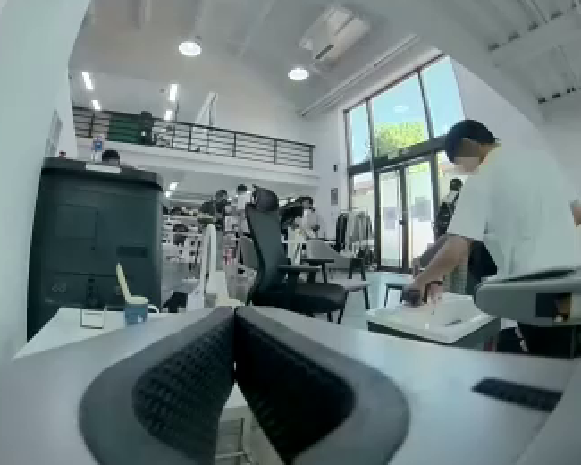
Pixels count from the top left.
Operator: For this image, determine the depth of the point at (170, 181). Use metres. Digits only.
Robot: 6.02
Operator: Is the point at (313, 86) nearer than 5.4 metres to the camera or not? Write 1 for yes and 0 for no.
Robot: 0
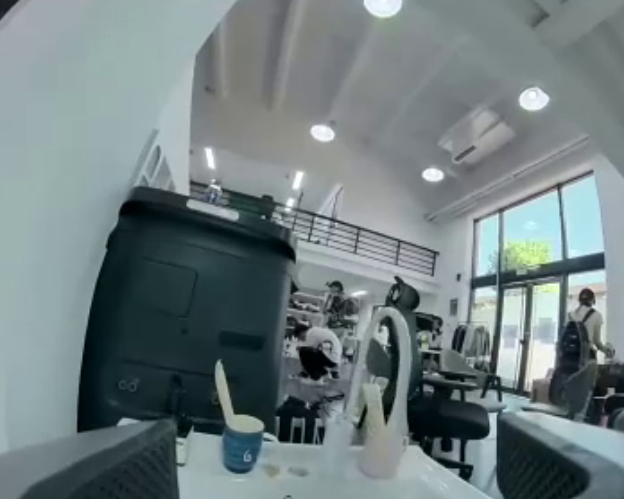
Operator: For this image, determine the depth of the point at (468, 406). Use metres. Digits only.
Robot: 1.14
Operator: Is the point at (210, 270) nearer than 0.3 metres to the camera or not? Write 1 for yes and 0 for no.
Robot: 0
